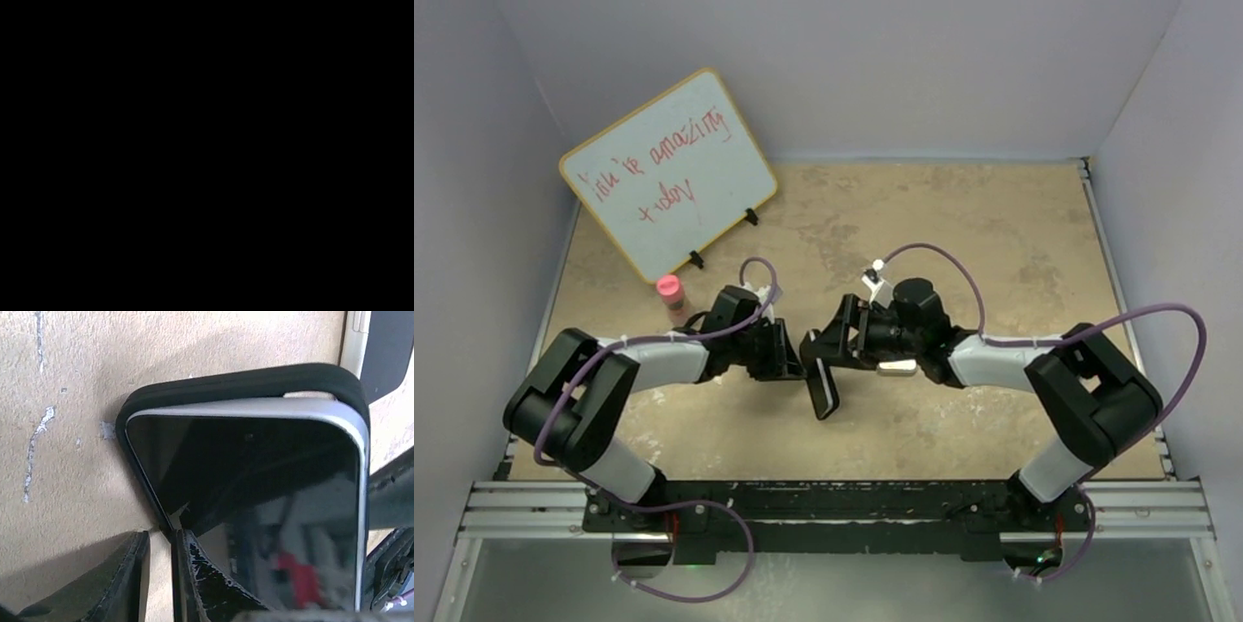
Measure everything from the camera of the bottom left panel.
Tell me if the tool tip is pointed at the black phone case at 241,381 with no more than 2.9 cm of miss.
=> no
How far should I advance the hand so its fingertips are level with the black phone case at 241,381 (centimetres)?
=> approx. 0.9 cm
